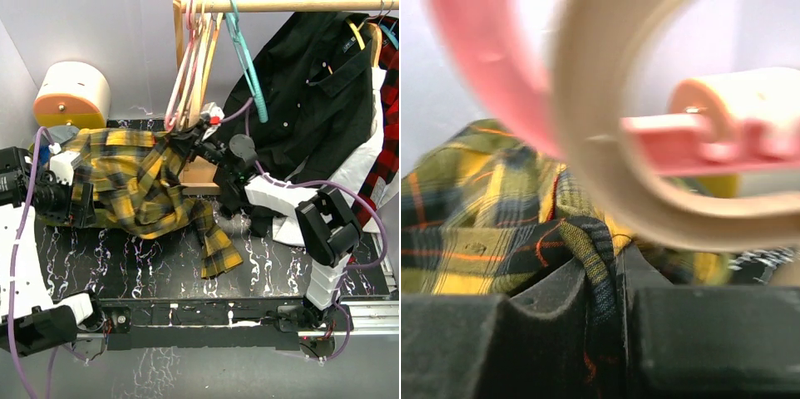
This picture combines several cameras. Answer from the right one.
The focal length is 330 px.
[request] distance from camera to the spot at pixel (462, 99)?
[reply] 56.0cm
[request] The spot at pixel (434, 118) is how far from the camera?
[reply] 56.7cm
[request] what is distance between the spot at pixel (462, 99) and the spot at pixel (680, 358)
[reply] 60.6cm
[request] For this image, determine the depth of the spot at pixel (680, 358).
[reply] 3.3cm
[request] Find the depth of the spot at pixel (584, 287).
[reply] 9.3cm
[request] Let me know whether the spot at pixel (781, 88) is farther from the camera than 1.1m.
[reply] No
